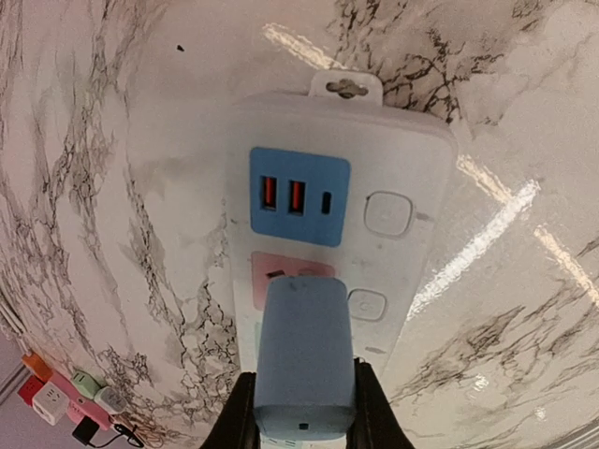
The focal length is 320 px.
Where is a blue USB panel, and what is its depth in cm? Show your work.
Pixel: (298, 196)
Opposite edges: (250, 190), (345, 203)
Size in the image = sqrt((345 - 250)^2 + (203 - 190)^2) = 96 px
Real size ≈ 3.3 cm
Distance = focal length * real size / size in the image = 320 * 3.3 / 96 = 11.0 cm
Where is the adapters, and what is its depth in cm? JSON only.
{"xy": [56, 398], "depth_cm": 42.5}
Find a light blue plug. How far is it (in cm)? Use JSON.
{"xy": [304, 359], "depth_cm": 8.1}
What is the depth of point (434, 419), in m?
0.203
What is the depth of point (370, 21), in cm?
10.0
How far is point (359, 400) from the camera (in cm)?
7.5
